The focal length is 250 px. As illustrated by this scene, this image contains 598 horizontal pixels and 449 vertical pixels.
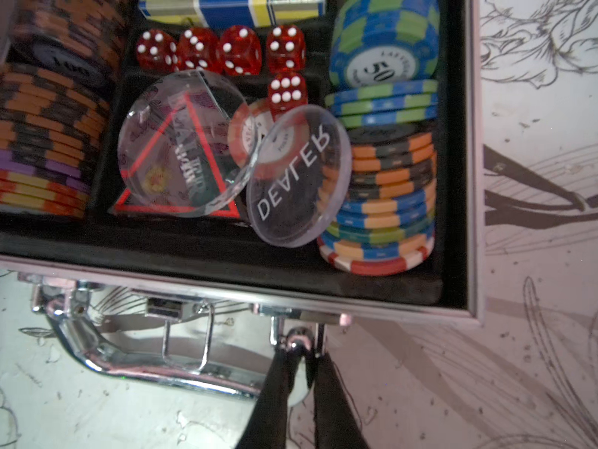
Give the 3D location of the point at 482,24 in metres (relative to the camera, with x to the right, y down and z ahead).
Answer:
(0.092, -0.094, 0.124)

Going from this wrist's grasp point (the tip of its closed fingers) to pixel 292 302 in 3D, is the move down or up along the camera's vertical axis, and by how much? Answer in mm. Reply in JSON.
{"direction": "up", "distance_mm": 26}

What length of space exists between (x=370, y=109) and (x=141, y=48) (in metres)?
0.113

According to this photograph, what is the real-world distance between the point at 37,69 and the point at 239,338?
13.0 cm

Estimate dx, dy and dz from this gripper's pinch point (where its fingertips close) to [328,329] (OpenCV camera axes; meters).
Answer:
(0.012, -0.007, 0.015)

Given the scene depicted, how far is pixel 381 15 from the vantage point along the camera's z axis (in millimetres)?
82

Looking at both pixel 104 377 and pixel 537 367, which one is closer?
pixel 537 367

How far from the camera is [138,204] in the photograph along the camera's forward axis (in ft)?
0.357

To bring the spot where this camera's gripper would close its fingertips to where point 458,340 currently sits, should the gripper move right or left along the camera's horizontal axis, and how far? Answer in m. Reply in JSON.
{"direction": "right", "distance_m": 0.064}

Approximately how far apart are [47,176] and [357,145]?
11.8 centimetres

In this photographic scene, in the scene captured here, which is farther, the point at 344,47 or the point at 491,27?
the point at 491,27

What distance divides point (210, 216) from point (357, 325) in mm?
76

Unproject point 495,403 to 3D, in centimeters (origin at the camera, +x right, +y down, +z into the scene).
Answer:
(7.7, 6.5, 9.8)

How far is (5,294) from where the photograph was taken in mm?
135

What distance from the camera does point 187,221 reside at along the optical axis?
0.108 m

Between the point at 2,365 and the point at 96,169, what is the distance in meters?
0.107

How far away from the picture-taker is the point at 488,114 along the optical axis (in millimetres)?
117

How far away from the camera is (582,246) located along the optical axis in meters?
0.103

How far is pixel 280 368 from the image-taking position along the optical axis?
8.3 centimetres

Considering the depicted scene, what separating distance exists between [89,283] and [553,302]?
18.4 centimetres

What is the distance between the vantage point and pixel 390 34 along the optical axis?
82 millimetres

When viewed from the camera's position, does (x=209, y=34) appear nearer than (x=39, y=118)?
No

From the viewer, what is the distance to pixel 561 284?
0.102 metres

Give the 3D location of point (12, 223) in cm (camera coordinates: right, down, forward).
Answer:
(-11.3, 0.0, 10.0)

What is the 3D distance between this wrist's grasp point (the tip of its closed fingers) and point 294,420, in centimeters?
2.9
